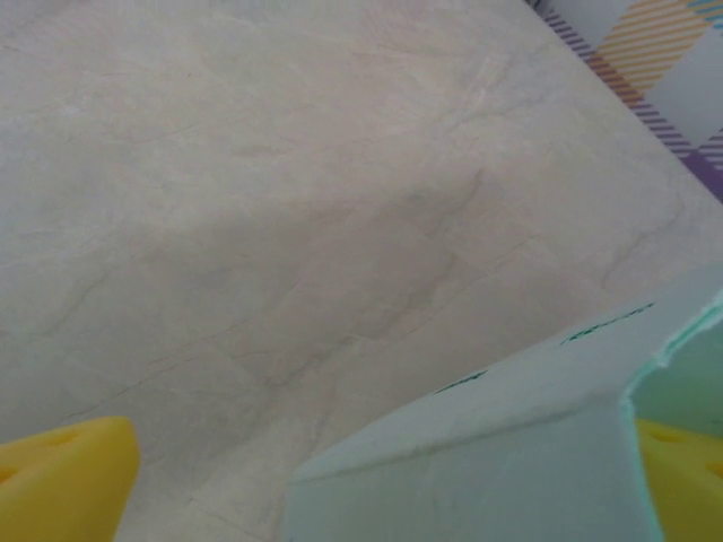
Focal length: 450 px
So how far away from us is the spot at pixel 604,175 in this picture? 40.0 centimeters
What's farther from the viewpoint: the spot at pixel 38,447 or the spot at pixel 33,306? the spot at pixel 33,306
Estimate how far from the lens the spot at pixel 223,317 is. 24.3 centimeters
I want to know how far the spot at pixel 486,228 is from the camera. 32.8 centimeters
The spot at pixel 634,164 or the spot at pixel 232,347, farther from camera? the spot at pixel 634,164
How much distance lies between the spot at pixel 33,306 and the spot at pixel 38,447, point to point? 18.0 centimeters
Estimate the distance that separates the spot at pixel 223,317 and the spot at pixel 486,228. 19.8 centimeters
